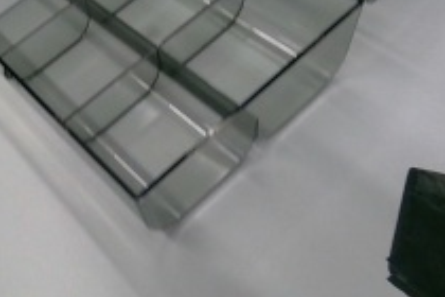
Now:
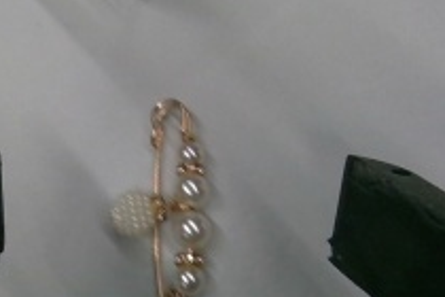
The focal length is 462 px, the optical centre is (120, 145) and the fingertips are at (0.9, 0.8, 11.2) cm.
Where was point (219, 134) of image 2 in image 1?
out of view
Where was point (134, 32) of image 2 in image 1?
[164, 265]
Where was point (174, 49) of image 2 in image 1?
[196, 282]
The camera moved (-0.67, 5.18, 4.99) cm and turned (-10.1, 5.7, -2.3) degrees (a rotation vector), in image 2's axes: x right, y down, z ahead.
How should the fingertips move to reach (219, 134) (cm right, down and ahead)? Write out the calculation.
Same point in image 1: out of view, so can't triangulate
Depth by eye ~ 13.1 cm
Right of the camera = (x - centre x) * depth / focal length = (219 - 120) * 13.1 / 462 = 2.8 cm
Down from the camera = (y - centre y) * depth / focal length = (134 - 145) * 13.1 / 462 = -0.3 cm
Offset = (right, down, depth) - fingertips = (2.8, -0.3, 13.1) - (0.9, 0.8, 11.2) = (1.9, -1.1, 1.9) cm
Is that point where the fingertips would close? no
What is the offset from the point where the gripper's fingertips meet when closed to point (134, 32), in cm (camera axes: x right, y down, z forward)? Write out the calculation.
Same point in image 1: (164, 265)
Lens distortion: small
Corrected for the turn = (164, 265) rotated by (10.1, -5.7, 2.3) degrees = (114, 181)
Shift in y = 181 - 32 = 149 px
Pixels from centre = 181 - 145 = 36 px
Depth = (focal length * move down - pixels from centre * move ahead) / shift = (462 * 5.18 - 36 * 4.99) / 149 = (2393.16 - 179.64) / 149 = 2213.52 / 149 = 14.9 cm
Right of the camera = (x - centre x) * depth / focal length = (134 - 120) * 14.9 / 462 = 0.5 cm
Down from the camera = (y - centre y) * depth / focal length = (32 - 145) * 14.9 / 462 = -3.6 cm
Offset = (right, down, depth) - fingertips = (0.5, -3.6, 14.9) - (0.9, 0.8, 11.2) = (-0.4, -4.4, 3.7) cm
Is that point where the fingertips would close? no
